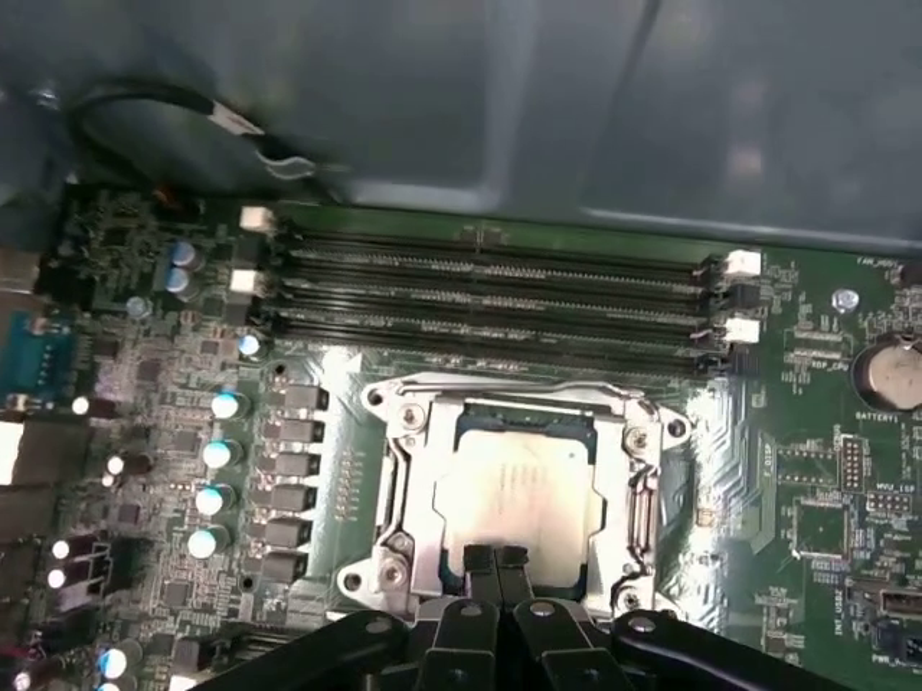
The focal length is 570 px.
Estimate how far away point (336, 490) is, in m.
0.176
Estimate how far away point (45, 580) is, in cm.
17.0
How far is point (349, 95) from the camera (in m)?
0.138
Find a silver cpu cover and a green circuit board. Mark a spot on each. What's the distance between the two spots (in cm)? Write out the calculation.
Silver cpu cover: pixel (463, 482), depth ≈ 16.9 cm
Green circuit board: pixel (793, 495), depth ≈ 17.3 cm
Gap across the image ≈ 10.1 cm
Depth gap = 17.3 - 16.9 = 0.4 cm
Distance = √(gap across the image² + depth gap²) = √(10.1² + 0.4²) = 10.1 cm
